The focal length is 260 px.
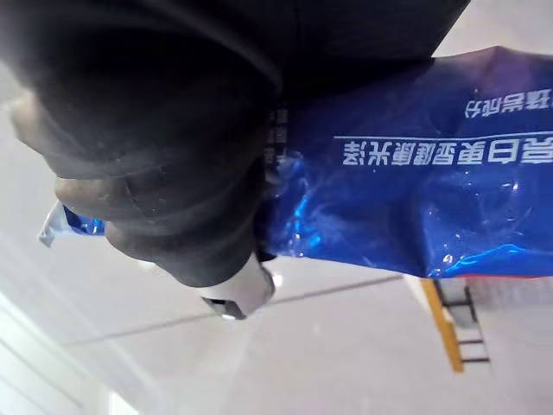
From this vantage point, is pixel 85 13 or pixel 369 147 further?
pixel 369 147

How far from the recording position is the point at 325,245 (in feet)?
0.30

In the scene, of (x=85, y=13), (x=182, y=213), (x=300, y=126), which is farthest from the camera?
(x=300, y=126)

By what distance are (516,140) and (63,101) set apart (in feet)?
0.33

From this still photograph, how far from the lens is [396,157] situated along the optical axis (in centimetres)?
8.1

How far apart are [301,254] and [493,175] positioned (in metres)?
0.06

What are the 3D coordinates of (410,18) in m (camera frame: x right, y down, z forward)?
(0.034, -0.048, 0.063)

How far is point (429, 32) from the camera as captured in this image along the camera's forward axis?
0.227ft

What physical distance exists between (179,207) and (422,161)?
0.07 m

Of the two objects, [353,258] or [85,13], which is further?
[353,258]

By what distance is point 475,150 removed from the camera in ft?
0.24

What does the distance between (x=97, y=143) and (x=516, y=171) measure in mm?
98

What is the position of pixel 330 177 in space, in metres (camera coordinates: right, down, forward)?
(0.021, -0.014, 0.088)

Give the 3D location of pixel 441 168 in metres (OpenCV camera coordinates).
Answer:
(0.051, -0.015, 0.077)

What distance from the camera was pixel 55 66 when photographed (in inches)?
1.36

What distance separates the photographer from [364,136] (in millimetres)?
83

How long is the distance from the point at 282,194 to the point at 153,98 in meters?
0.06

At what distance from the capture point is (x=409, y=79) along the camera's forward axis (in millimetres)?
81

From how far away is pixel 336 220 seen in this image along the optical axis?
3.51 inches

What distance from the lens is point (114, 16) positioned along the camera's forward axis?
0.099ft

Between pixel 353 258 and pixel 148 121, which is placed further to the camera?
pixel 353 258

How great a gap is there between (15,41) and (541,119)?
4.40 inches

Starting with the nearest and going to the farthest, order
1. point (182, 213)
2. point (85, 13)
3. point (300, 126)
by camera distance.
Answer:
point (85, 13) → point (182, 213) → point (300, 126)
